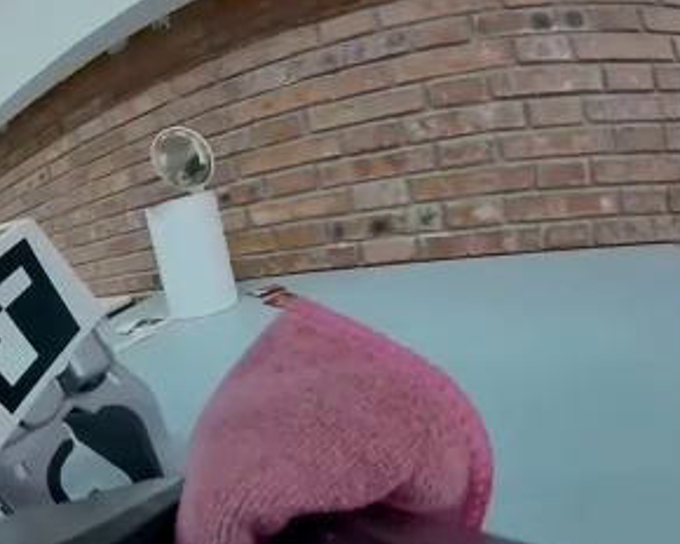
Estimate depth: the pink cloth at [329, 409]. Tell me briefly. Don't guess: give "none" if it isn't shown.
About 8.1 centimeters.
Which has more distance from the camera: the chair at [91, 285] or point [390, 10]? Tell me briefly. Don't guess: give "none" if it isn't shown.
none
